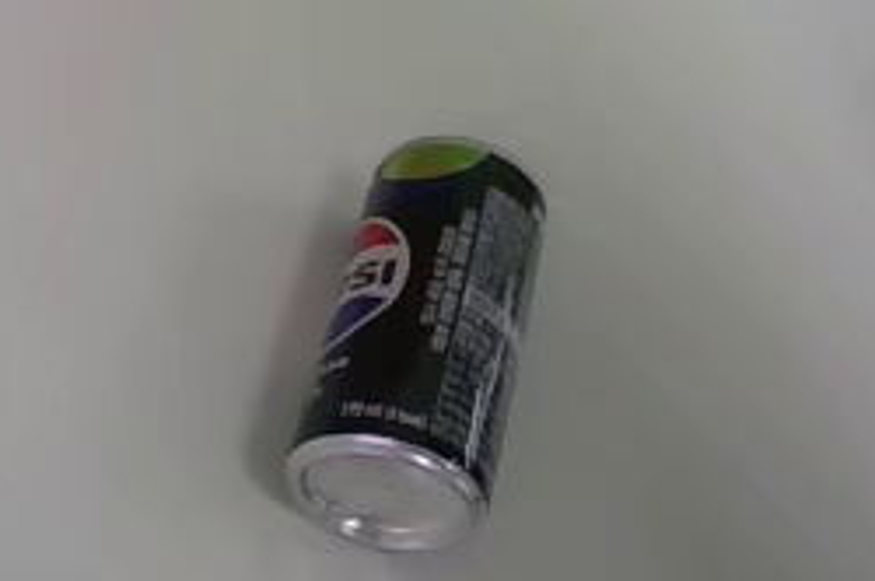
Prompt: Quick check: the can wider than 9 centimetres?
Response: No.

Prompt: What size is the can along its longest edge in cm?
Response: 11.3 centimetres.

